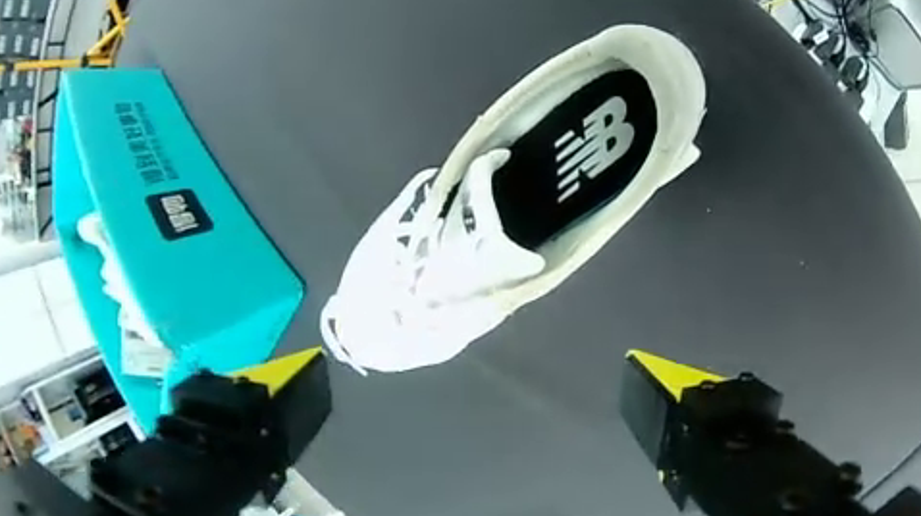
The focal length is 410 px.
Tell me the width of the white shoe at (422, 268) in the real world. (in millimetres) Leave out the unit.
76
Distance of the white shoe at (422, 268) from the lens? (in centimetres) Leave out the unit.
20.5
